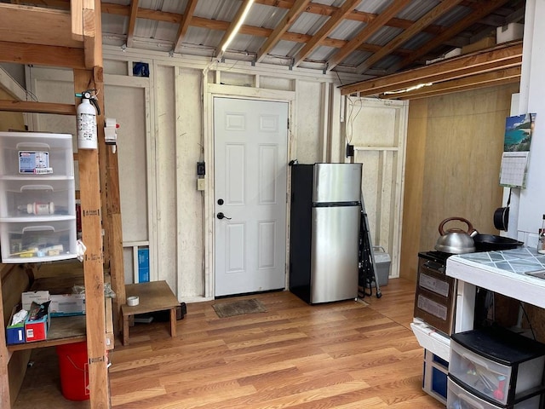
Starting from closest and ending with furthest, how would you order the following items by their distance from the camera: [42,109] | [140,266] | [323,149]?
[42,109]
[140,266]
[323,149]

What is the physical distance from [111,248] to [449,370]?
271cm

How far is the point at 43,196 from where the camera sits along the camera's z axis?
1.98 m

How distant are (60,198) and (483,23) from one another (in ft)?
13.5

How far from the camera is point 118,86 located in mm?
3738

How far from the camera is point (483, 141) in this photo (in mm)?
4203

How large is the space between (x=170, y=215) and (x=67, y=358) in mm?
1905

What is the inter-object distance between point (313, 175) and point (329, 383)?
2.04 meters

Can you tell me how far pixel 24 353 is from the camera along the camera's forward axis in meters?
2.76

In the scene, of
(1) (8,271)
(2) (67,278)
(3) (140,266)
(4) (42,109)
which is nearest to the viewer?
(4) (42,109)

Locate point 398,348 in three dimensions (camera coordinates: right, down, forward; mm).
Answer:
(1064, 1223, 3291)

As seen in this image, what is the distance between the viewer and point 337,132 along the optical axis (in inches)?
185

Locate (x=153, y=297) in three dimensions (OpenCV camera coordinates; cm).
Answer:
(-109, 86, 356)

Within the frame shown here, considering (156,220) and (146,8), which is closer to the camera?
(146,8)

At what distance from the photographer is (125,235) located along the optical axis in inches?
155

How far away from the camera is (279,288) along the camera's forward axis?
4.68 meters

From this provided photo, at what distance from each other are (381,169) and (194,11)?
2.97m

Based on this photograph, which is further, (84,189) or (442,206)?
(442,206)

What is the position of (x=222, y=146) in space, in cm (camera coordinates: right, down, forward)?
(-54, -63, 420)

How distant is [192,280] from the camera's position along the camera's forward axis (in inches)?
169

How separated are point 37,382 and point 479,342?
9.35ft

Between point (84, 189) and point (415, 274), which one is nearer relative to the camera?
point (84, 189)

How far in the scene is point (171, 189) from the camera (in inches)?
161
